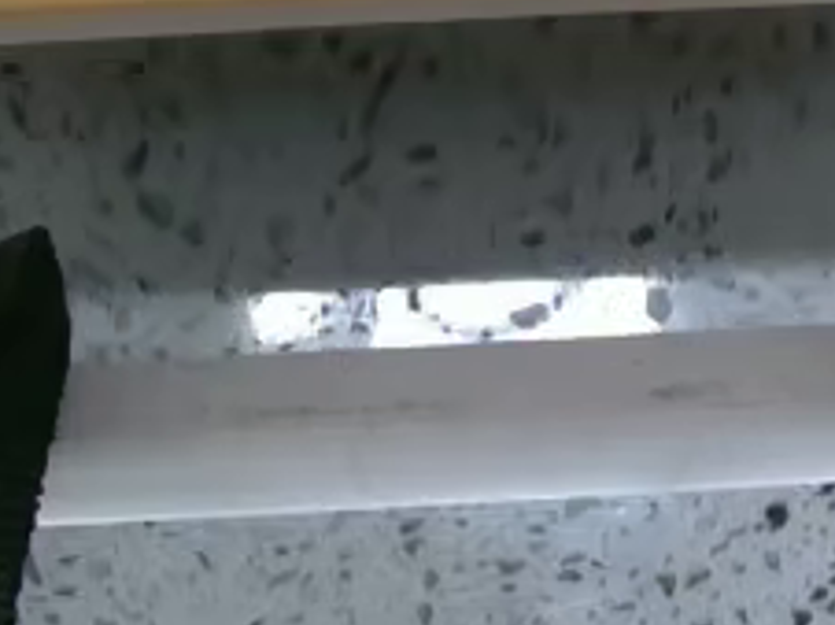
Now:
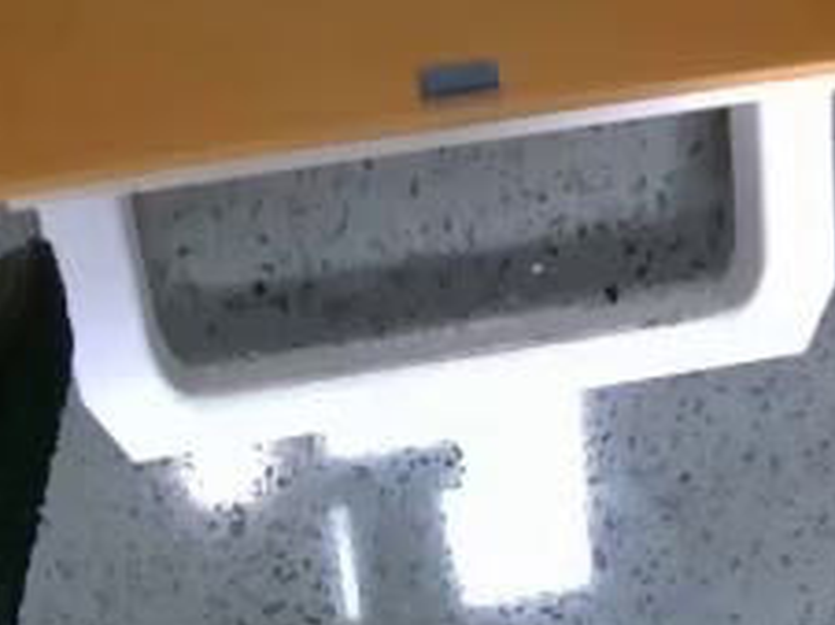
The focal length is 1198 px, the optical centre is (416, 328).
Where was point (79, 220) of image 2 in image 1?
out of view
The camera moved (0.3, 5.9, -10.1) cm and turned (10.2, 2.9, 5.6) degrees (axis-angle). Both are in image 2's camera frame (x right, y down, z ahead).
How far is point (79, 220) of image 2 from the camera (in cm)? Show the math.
In image 1: out of view, so can't triangulate
Depth ≈ 21.1 cm
